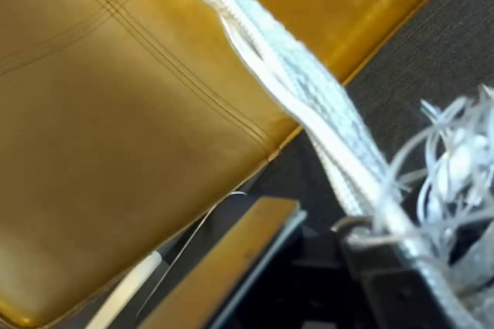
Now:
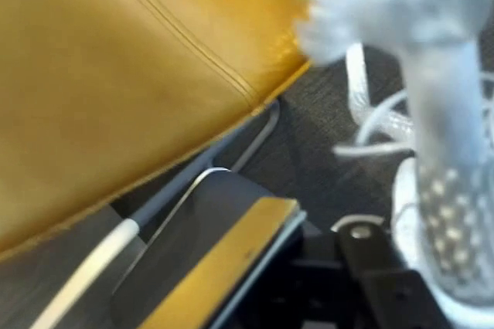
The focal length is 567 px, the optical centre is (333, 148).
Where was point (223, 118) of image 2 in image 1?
[242, 167]
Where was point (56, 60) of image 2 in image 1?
[86, 128]
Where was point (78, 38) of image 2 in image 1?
[104, 103]
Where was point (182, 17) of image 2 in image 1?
[198, 71]
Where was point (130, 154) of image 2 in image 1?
[160, 213]
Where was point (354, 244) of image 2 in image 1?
on the gripper
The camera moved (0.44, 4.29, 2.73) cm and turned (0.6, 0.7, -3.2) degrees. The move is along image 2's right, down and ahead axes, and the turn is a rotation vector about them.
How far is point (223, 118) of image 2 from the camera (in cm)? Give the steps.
Match in image 1: (242, 167)
Lens distortion: small
Without the rotation = (242, 167) rotated by (-0.6, -0.7, 3.2) degrees = (234, 168)
Shift in y = 168 - 118 = 50 px
Pixels from centre = 168 - 148 = 20 px
Depth = (focal length * move down - pixels from centre * move ahead) / shift = (567 * 4.29 - 20 * 2.73) / 50 = (2432.43 - 54.6) / 50 = 2377.83 / 50 = 47.6 cm
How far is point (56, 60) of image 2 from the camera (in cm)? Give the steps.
Match in image 1: (86, 128)
Lens distortion: small
Without the rotation = (86, 128) rotated by (-0.6, -0.7, 3.2) degrees = (79, 120)
Shift in y = 120 - 60 = 60 px
Pixels from centre = 120 - 148 = -28 px
Depth = (focal length * move down - pixels from centre * move ahead) / shift = (567 * 4.29 - (-28) * 2.73) / 60 = (2432.43 - (-76.44)) / 60 = 2508.87 / 60 = 41.8 cm
